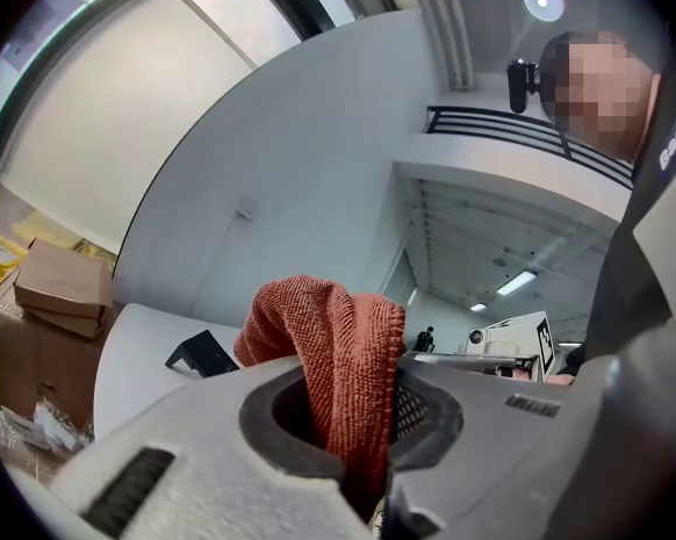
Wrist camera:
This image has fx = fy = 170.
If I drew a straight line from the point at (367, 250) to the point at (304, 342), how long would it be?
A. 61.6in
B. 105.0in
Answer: A
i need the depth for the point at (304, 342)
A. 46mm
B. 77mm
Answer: B
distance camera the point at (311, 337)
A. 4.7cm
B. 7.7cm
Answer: B
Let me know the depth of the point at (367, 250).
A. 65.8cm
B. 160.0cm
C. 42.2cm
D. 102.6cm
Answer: B
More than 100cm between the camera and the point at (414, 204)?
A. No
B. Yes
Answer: B
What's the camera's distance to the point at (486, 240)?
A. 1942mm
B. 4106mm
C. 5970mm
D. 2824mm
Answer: A
